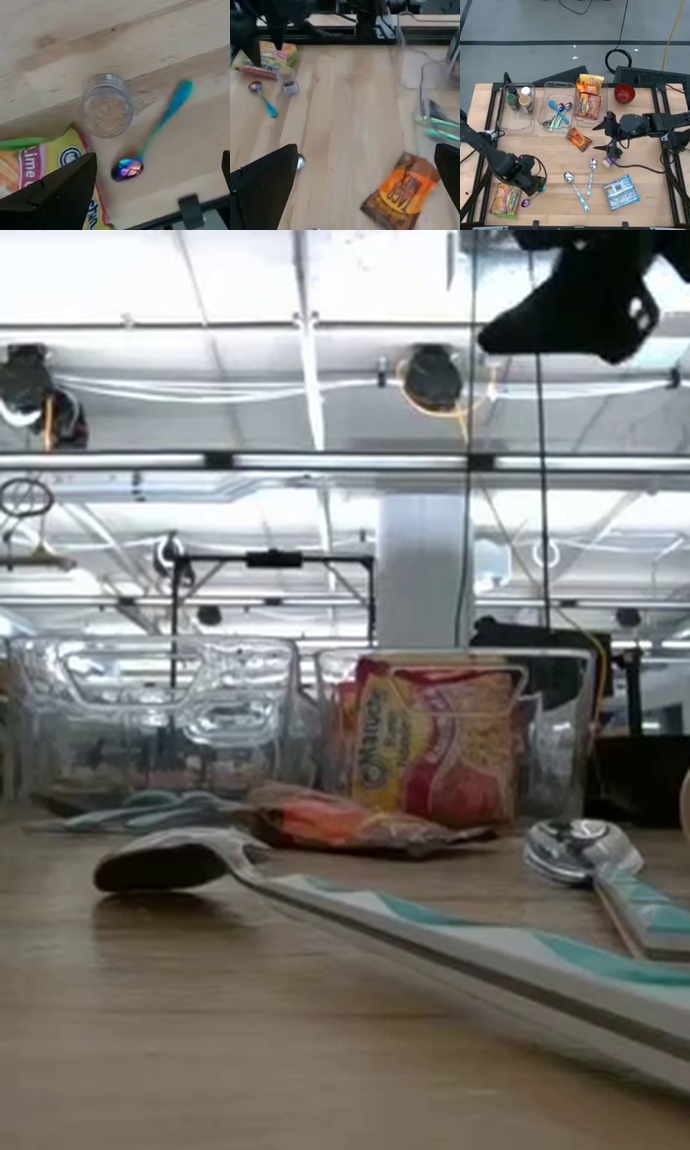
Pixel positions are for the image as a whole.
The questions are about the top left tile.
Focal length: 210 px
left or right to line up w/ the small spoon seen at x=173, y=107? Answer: Right
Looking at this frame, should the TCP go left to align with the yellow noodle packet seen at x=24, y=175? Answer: Yes
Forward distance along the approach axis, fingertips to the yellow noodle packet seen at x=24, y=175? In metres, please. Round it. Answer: Approximately 0.06 m
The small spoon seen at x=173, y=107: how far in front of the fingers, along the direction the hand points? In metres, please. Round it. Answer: Approximately 0.11 m
